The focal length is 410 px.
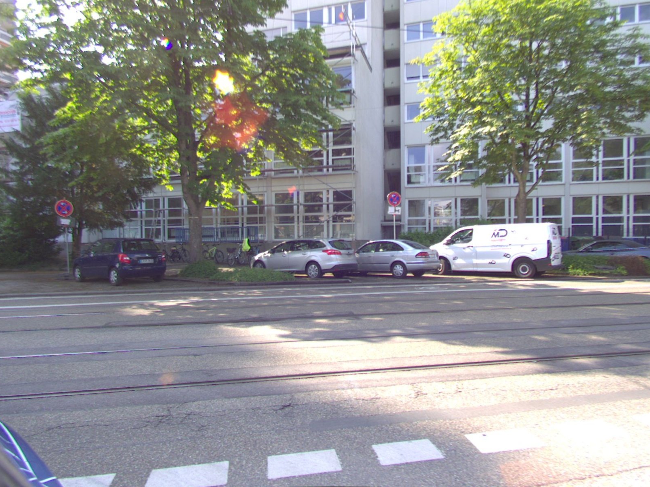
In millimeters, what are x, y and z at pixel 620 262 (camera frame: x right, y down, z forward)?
(10969, 687, 14696)

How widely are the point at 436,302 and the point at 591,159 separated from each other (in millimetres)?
29332

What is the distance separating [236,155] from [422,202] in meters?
22.1

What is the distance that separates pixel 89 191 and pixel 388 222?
59.7 ft

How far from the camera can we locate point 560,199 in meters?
29.9

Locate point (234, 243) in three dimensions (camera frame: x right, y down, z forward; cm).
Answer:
(-550, 1, 2474)

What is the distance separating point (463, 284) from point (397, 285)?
6.31 feet

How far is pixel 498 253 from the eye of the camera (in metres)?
14.5

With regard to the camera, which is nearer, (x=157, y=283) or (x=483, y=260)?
(x=157, y=283)

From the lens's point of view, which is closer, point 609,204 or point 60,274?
point 60,274

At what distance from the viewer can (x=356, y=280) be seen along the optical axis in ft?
44.3

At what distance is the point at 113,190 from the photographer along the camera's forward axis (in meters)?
16.5

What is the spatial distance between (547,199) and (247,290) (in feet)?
78.0

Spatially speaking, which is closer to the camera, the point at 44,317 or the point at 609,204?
the point at 44,317

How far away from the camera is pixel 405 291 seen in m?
10.6

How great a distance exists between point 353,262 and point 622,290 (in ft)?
24.2

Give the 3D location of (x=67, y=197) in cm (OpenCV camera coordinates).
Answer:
(-1038, -182, 1667)

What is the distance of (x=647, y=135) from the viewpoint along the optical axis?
27708mm

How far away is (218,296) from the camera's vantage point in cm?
1119

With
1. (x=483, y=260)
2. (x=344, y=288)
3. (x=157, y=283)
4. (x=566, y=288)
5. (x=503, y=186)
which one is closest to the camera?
(x=566, y=288)

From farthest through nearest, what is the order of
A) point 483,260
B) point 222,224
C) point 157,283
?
point 222,224 > point 483,260 > point 157,283

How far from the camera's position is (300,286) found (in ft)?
39.9

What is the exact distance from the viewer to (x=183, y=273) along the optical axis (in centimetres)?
1884
